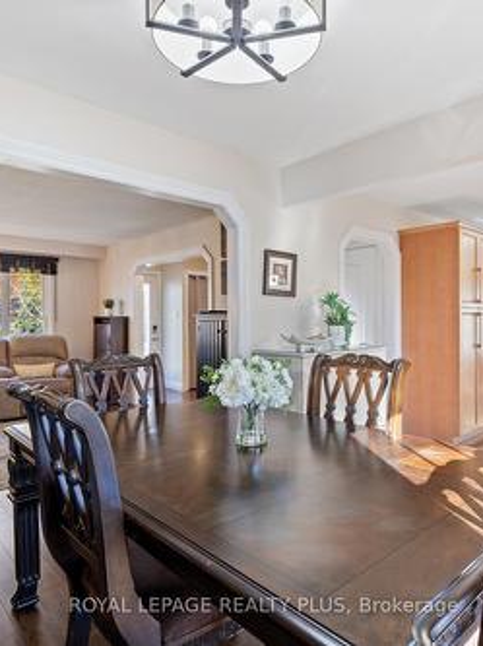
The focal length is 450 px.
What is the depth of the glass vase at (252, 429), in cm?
166.9
